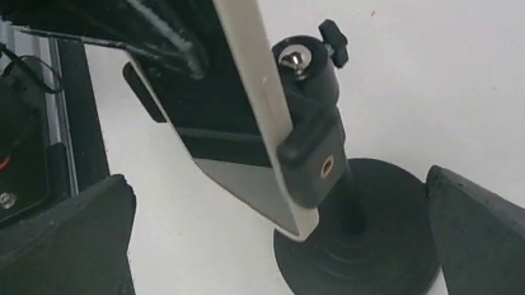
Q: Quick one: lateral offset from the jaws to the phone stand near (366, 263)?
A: Right 5.1 centimetres.
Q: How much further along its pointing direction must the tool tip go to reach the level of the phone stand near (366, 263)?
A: 4.6 centimetres.
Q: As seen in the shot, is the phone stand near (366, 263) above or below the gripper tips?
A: Below.
